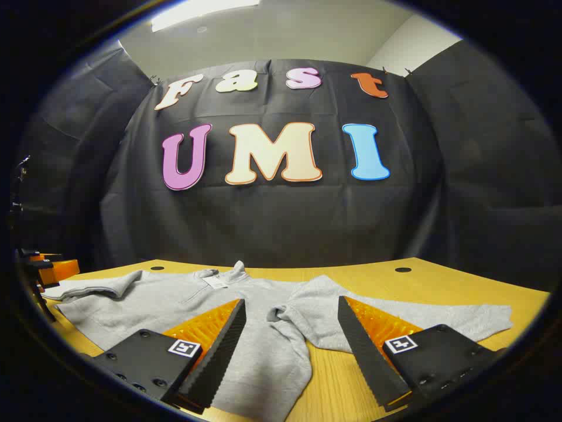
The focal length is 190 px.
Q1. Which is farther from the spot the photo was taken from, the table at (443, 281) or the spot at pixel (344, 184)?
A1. the spot at pixel (344, 184)

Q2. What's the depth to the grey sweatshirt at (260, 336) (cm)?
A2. 21.0 cm

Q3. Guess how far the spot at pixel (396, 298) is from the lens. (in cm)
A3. 28.5 cm

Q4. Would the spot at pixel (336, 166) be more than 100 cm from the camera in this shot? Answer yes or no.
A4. no

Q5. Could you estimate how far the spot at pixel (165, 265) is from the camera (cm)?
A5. 63.3 cm

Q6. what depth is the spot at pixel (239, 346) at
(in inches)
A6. 7.2 in

